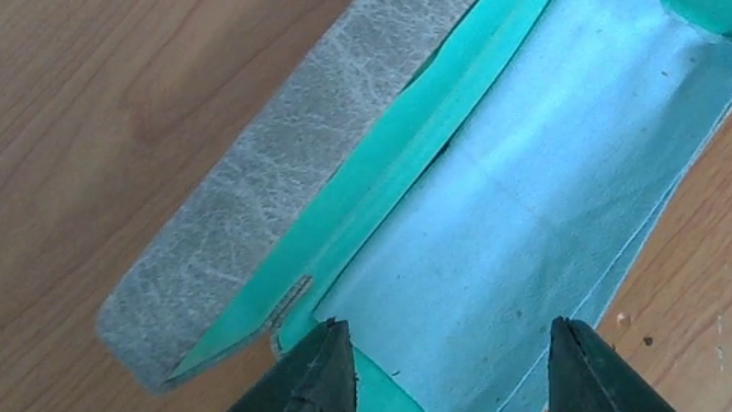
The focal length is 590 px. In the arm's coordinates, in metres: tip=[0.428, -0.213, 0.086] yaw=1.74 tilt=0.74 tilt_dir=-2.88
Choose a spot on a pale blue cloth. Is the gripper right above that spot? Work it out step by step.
Pale blue cloth: pixel (538, 189)
Spot straight below the gripper: (470, 348)
Gap right in the image: about 0.020 m
Gap up in the image: about 0.044 m
Image right, in the arm's axes = (cos(yaw), sin(yaw)) = (cos(1.74), sin(1.74)) = (-0.168, 0.986)
Image up, in the arm's axes = (-sin(yaw), cos(yaw)) = (-0.986, -0.168)
Move = gap right * image right + gap up * image up = 0.020 * (-0.168, 0.986) + 0.044 * (-0.986, -0.168) = (-0.047, 0.012) m
New position = tip + move = (0.428, -0.213) + (-0.047, 0.012) = (0.381, -0.201) m
Length of the move = sqrt((-0.047)^2 + 0.012^2) = 0.049 m
Lined up (within 0.02 m)? 0.049 >= 0.02, so no
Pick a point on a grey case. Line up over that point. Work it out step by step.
Grey case: pixel (418, 52)
Spot straight below the gripper: (470, 348)
Gap right in the image: about -0.005 m
Gap up in the image: about 0.050 m
Image right, in the arm's axes = (cos(yaw), sin(yaw)) = (cos(1.74), sin(1.74)) = (-0.168, 0.986)
Image up, in the arm's axes = (-sin(yaw), cos(yaw)) = (-0.986, -0.168)
Move = gap right * image right + gap up * image up = -0.005 * (-0.168, 0.986) + 0.050 * (-0.986, -0.168) = (-0.048, -0.013) m
New position = tip + move = (0.428, -0.213) + (-0.048, -0.013) = (0.380, -0.226) m
Length of the move = sqrt((-0.048)^2 + (-0.013)^2) = 0.050 m
Lined up before moving (within 0.02 m)? 0.050 >= 0.02, so no
